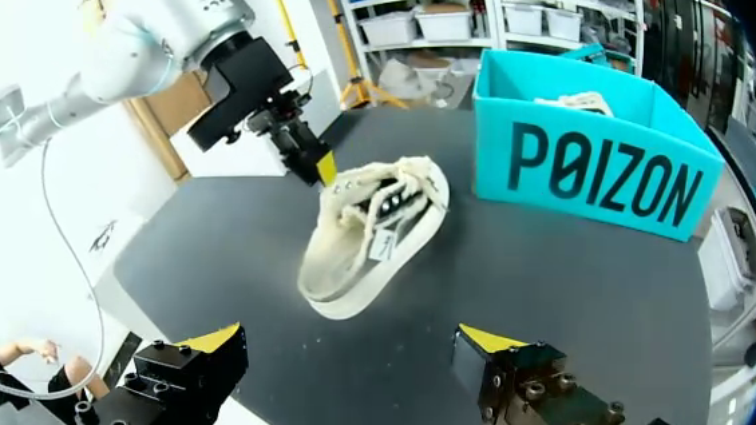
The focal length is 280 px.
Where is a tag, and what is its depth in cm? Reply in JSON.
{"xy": [382, 249], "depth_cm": 30.8}
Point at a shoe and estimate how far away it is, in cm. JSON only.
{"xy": [382, 214], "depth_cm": 31.1}
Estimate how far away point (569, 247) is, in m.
0.281
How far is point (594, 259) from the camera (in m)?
0.256
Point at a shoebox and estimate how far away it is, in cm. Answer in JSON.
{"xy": [539, 145], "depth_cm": 27.2}
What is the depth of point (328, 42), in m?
1.963
